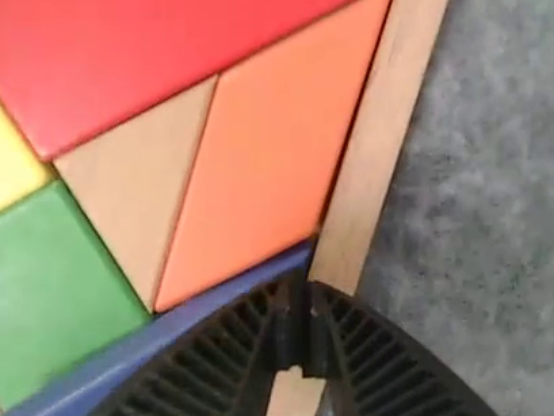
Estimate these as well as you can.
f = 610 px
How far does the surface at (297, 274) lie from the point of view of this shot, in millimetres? The depth is 121 mm.
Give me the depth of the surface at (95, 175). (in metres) I'd say 0.121 m.
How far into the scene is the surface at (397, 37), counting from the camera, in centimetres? Its depth is about 11.0 cm.
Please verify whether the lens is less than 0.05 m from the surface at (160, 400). No.
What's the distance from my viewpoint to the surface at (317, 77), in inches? 4.5 in or so.
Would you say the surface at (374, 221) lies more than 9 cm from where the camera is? Yes.
